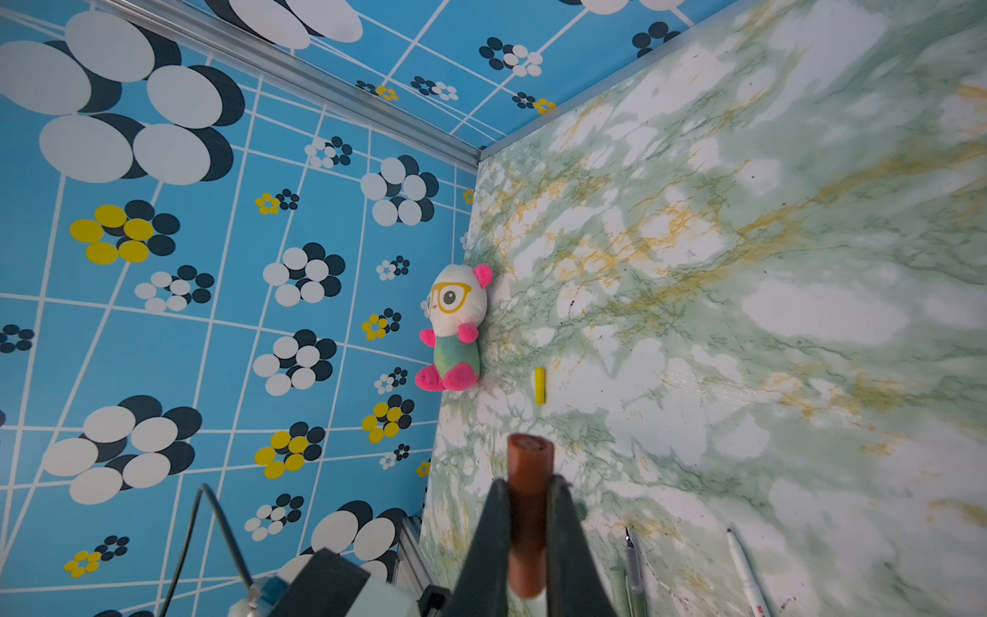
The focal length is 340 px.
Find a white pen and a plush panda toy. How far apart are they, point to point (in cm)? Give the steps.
White pen: at (752, 590), depth ≈ 22.8 cm
Plush panda toy: at (457, 298), depth ≈ 52.8 cm
Offset across the image ≈ 30.8 cm
Depth offset = 52.8 − 22.8 = 30.0 cm
Straight-line distance = √(offset across the image² + depth offset²) = √(30.8² + 30.0²) = 43.0 cm
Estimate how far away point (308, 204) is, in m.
0.585
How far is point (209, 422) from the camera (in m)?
0.525
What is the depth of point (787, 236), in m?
0.249
